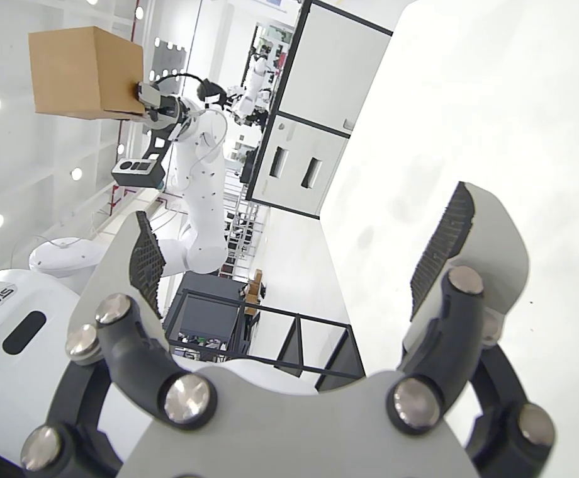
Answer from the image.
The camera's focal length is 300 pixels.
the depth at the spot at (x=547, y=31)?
24.9 centimeters
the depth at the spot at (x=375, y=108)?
67.7 centimeters
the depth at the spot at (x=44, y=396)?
37.4 centimeters
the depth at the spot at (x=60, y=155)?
495.8 centimeters
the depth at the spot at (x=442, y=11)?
46.7 centimeters
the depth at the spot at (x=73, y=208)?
563.6 centimeters
